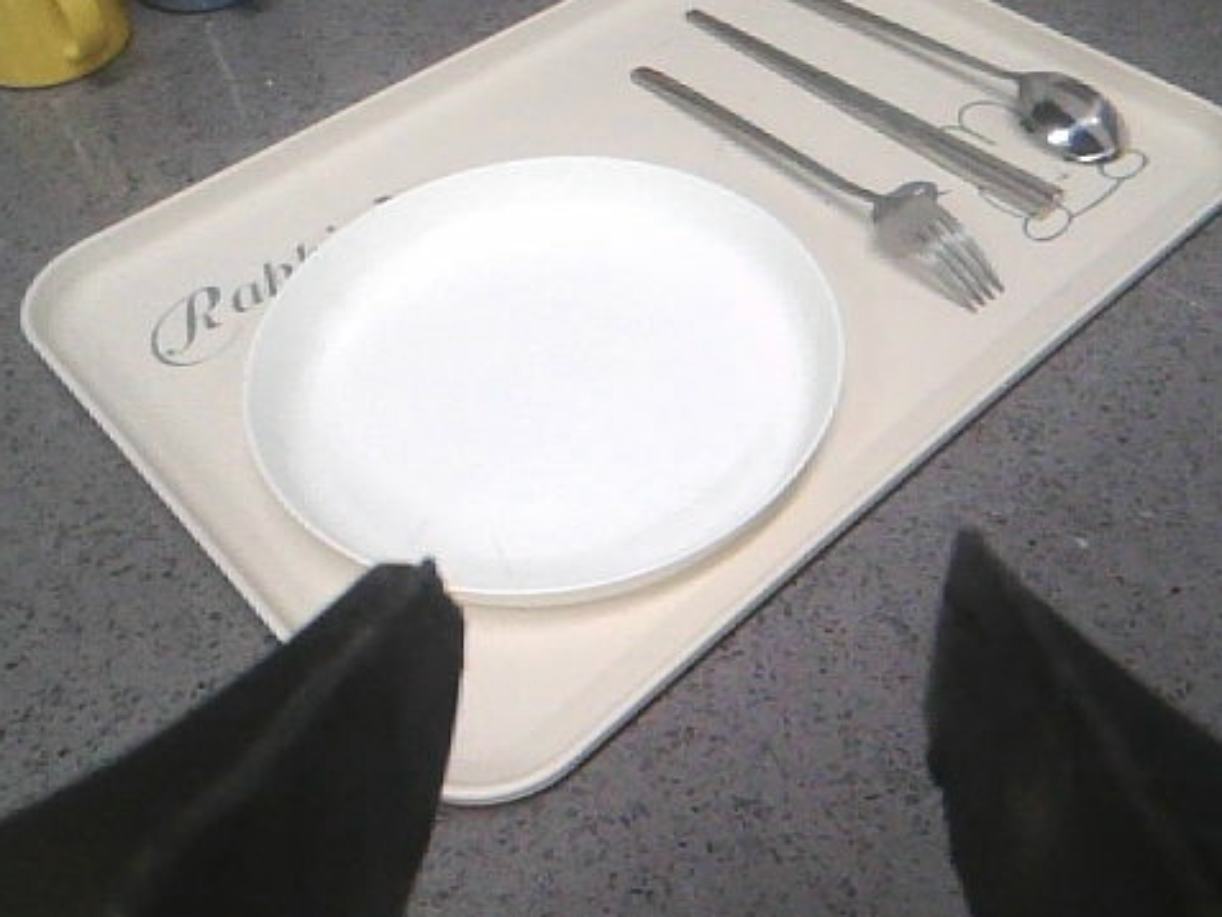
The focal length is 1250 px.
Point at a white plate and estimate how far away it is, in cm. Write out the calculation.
Position in the image: (549, 372)
Edge pixels: (247, 380), (839, 380)
Size in pixels = 839 − 247 = 592 px
Real size ≈ 18.1 cm
Depth = focal length × real size ÷ size in pixels = 1250 × 18.1 ÷ 592 = 38.2 cm
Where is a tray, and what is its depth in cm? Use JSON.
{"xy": [144, 313], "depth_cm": 43.0}
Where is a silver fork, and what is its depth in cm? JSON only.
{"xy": [918, 231], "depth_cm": 43.5}
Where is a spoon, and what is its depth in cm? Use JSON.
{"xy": [1061, 108], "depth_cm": 48.3}
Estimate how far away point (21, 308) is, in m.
0.44
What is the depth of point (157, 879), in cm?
6.8
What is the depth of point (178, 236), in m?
0.46
